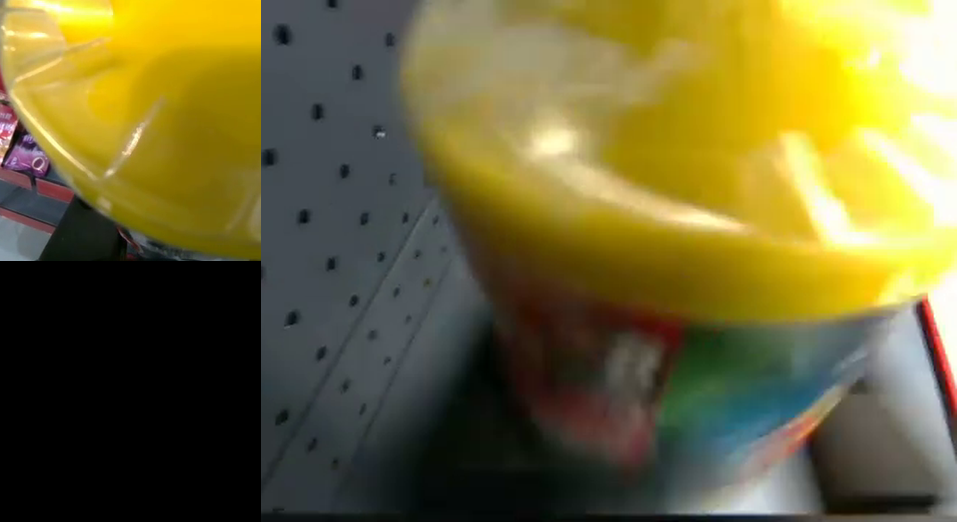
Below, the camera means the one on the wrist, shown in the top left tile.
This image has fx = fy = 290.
Does pixel (25, 201) appear deeper in the image than pixel (36, 171)?
=> Yep
Guess how far pixel (30, 248) is from the lens. Answer in centimeters. Just the number.
=> 108
distance from camera to pixel (35, 241)? Answer in centimeters. Just the number.
=> 109
Give the depth of pixel (11, 231) relative to the camera. Answer in centimeters. Just the number.
=> 111
Judging from the image, how far is pixel (35, 241) from pixel (11, 231)? Answer in centimeters. Just the number.
=> 10
